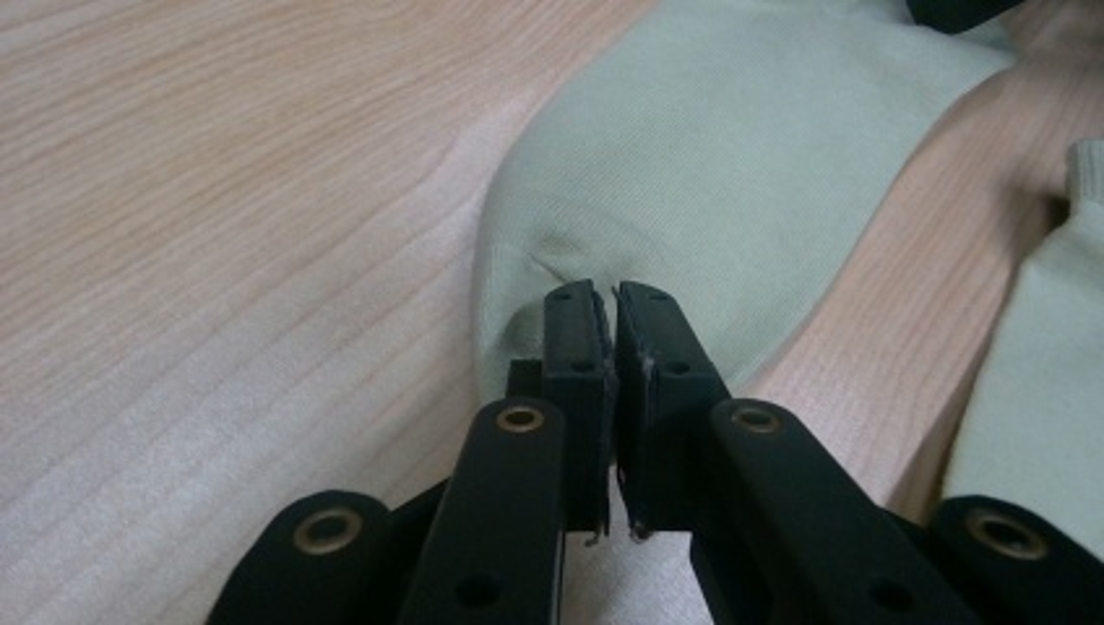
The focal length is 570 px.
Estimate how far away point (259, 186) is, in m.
0.116
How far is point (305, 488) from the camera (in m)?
0.096
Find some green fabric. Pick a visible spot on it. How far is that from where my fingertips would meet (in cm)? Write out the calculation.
Where the fingertips would meet: pixel (603, 345), depth: about 11.2 cm
Green fabric: pixel (699, 170), depth: about 11.8 cm
Forward = object depth - fingertip depth = 11.8 - 11.2 = 0.6 cm
Right of the fingertips: about 2.1 cm
Down from the fingertips: about -3.6 cm
Total distance = sqrt(forward^2 + right^2 + down^2) = sqrt(0.6^2 + 2.1^2 + (-3.6)^2) = 4.2 cm
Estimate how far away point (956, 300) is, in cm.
13.3
